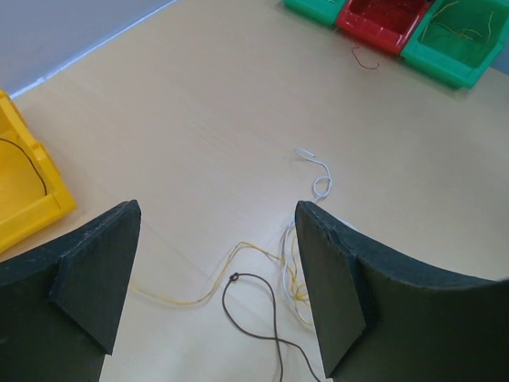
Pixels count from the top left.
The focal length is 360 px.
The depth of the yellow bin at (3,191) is 41.2 cm.
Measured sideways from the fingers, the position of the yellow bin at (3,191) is 25.9 cm left.
